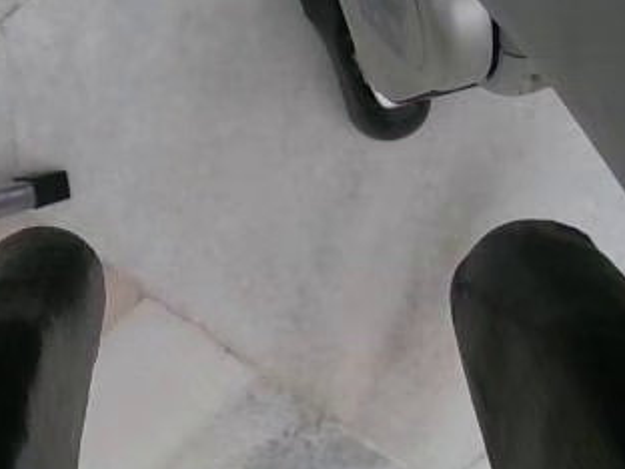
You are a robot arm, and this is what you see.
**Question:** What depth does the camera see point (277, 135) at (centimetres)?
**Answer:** 57 centimetres

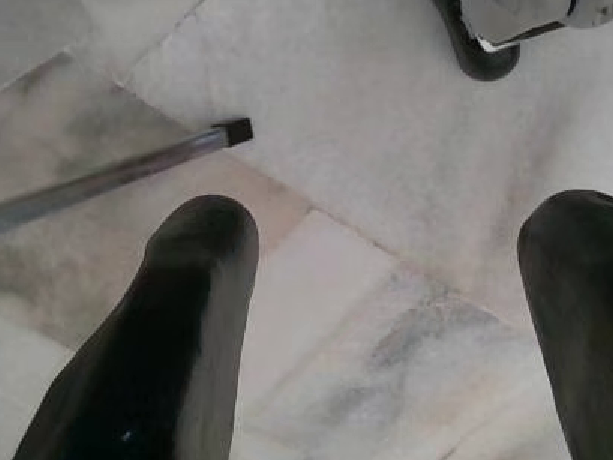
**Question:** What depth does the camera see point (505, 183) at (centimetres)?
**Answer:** 58 centimetres

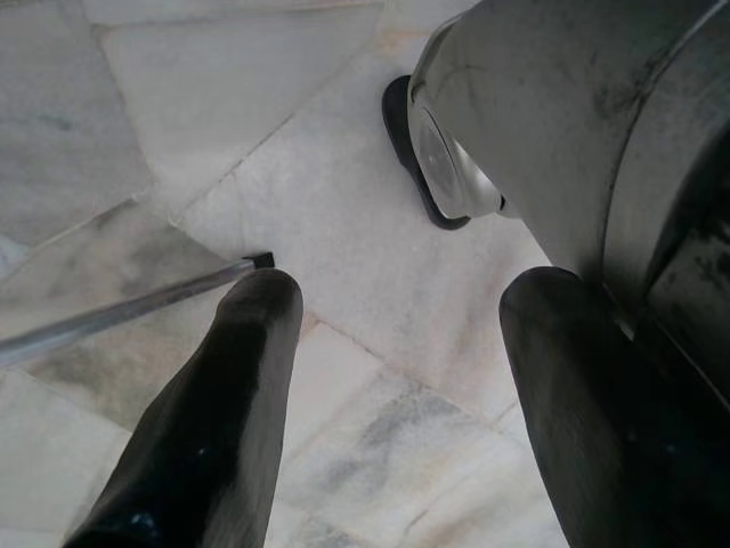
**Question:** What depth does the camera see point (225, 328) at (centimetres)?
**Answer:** 8 centimetres

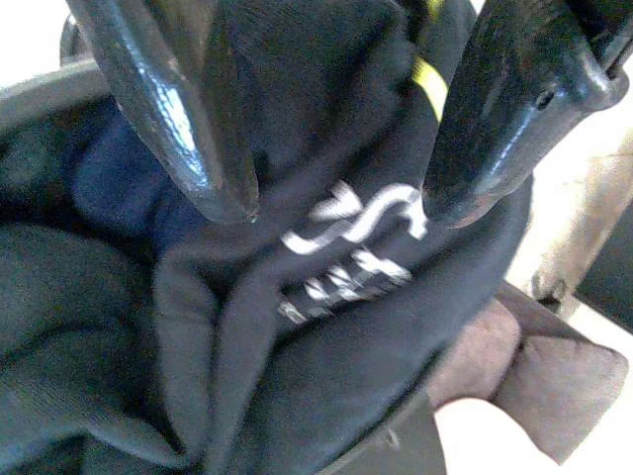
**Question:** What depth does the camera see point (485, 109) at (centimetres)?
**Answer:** 7 centimetres

